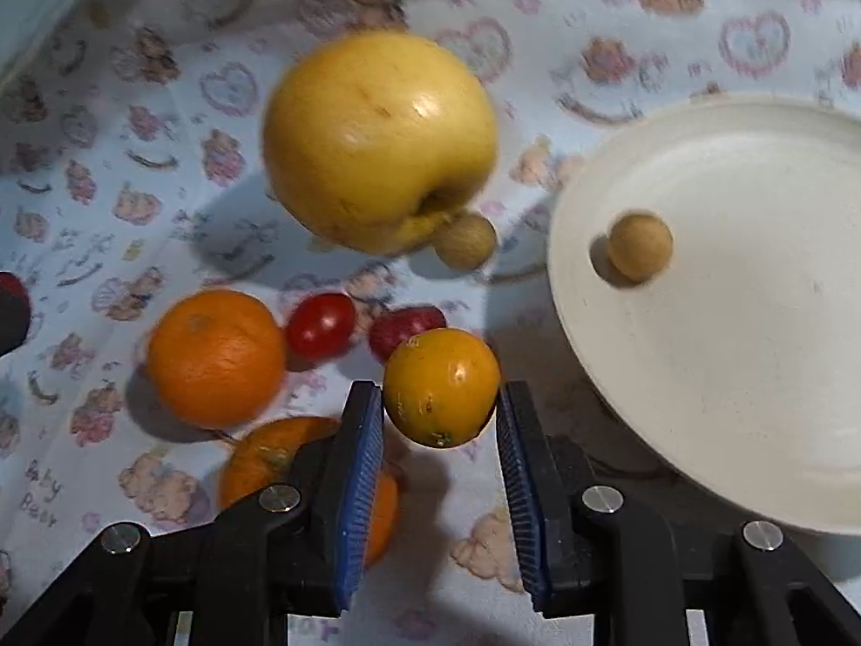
Q: If this photo were mirrored by mistake, on which side of the tan ball fruit near (640, 244) would the large yellow citrus near (379, 142) appear, right or left?
A: right
Q: If you ran np.fliplr on the photo, which side would the tan ball fruit near (640, 244) appear on, left or right?
A: left
Q: Which would a lidar pulse from the camera bounce back from sooner: the tan ball fruit near (640, 244) or the small yellow-orange fruit near (442, 388)?
A: the small yellow-orange fruit
